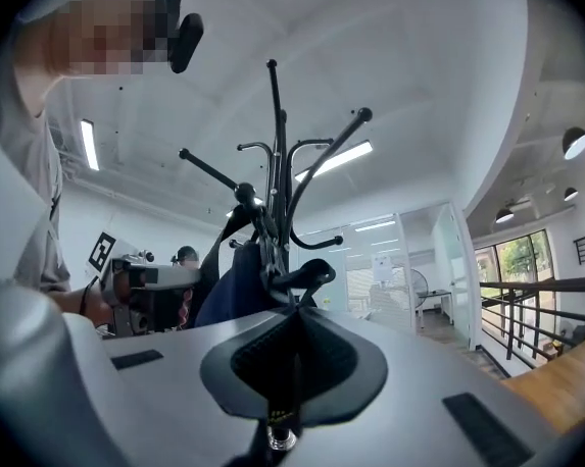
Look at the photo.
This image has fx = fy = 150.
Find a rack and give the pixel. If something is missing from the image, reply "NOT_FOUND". 278,160
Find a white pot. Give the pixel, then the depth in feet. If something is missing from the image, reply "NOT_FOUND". NOT_FOUND
